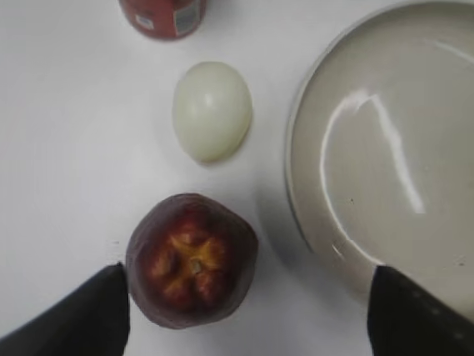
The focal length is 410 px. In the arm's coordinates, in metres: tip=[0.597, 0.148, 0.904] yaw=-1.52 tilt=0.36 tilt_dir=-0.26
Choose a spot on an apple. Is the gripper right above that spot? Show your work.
Apple: pixel (192, 261)
Where the gripper would land: (233, 265)
Error right in the image ≈ -0.018 m
Error up in the image ≈ 0.003 m
Image right, in the arm's axes = (cos(yaw), sin(yaw)) = (cos(-1.52), sin(-1.52)) = (0.051, -0.999)
Image up, in the arm's axes = (-sin(yaw), cos(yaw)) = (0.999, 0.051)
Move = error right × image right + error up × image up = -0.018 × (0.051, -0.999) + 0.003 × (0.999, 0.051) = (0.002, 0.018) m
New position = tip + move = (0.597, 0.148) + (0.002, 0.018) = (0.599, 0.166) m
Length of the move = √(0.002² + 0.018²) = 0.018 m
Lined up (within 0.02 m)? 0.018 < 0.02, so yes
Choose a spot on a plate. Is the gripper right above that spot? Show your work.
Plate: pixel (406, 159)
Where the gripper would land: (233, 265)
Error right in the image ≈ 0.109 m
Error up in the image ≈ 0.048 m
Image right, in the arm's axes = (cos(yaw), sin(yaw)) = (cos(-1.52), sin(-1.52)) = (0.051, -0.999)
Image up, in the arm's axes = (-sin(yaw), cos(yaw)) = (0.999, 0.051)
Move = error right × image right + error up × image up = 0.109 × (0.051, -0.999) + 0.048 × (0.999, 0.051) = (0.054, -0.106) m
New position = tip + move = (0.597, 0.148) + (0.054, -0.106) = (0.651, 0.042) m
Length of the move = √(0.054² + (-0.106)²) = 0.119 m
Lined up (within 0.02 m)? 0.119 ≥ 0.02, so no
